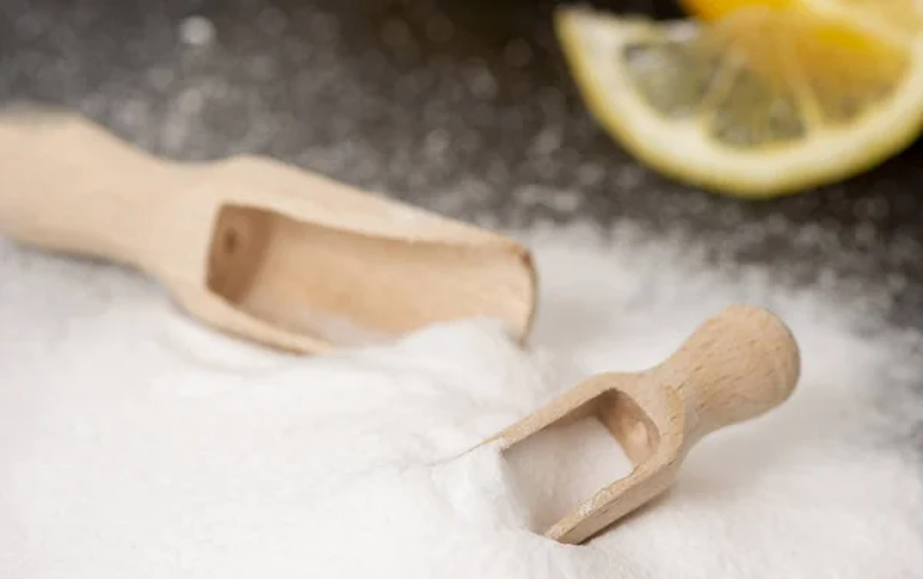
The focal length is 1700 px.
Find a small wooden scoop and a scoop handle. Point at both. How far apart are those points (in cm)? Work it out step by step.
Small wooden scoop: at (673, 408), depth ≈ 26.4 cm
Scoop handle: at (733, 368), depth ≈ 27.2 cm
Offset across the image ≈ 1.2 cm
Depth offset = 27.2 - 26.4 = 0.8 cm
Straight-line distance = sqrt(offset across the image^2 + depth offset^2) = sqrt(1.2^2 + 0.8^2) = 1.4 cm
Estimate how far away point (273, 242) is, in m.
0.319
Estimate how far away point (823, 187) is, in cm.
35.8
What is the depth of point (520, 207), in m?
0.356
